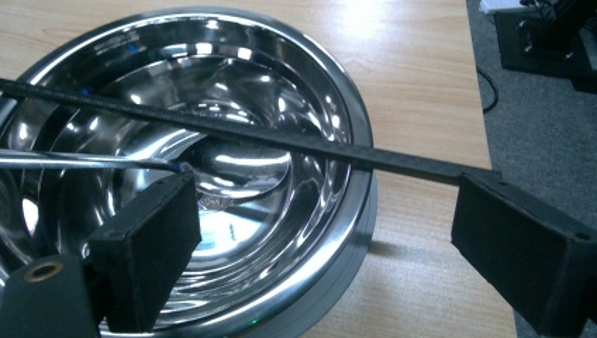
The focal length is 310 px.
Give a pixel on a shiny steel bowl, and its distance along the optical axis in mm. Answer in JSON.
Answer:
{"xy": [304, 211], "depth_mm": 122}

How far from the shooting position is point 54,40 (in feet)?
0.648

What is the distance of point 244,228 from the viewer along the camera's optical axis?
0.445ft

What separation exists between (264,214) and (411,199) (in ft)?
0.240

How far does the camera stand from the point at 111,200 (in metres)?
0.123

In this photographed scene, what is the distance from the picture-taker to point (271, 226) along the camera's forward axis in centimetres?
13.3

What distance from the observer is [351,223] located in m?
0.093

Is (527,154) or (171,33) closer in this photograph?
(171,33)

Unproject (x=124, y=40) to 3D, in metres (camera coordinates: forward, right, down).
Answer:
(0.132, -0.076, -0.056)

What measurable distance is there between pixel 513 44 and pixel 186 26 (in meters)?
1.347

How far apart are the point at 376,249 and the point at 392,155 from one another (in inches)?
2.58

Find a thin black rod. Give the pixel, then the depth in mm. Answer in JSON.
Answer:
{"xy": [294, 141], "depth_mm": 92}

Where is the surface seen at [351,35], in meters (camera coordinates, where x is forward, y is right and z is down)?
(0.207, 0.036, -0.090)

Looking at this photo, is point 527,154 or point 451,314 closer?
point 451,314

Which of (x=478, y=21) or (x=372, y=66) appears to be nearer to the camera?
(x=372, y=66)

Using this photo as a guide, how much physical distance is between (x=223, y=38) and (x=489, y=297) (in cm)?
16.5

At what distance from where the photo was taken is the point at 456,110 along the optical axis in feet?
0.588

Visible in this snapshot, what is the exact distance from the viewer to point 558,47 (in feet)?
3.578

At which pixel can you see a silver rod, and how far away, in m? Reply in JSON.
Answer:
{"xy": [78, 161], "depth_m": 0.112}

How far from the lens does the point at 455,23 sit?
0.710ft
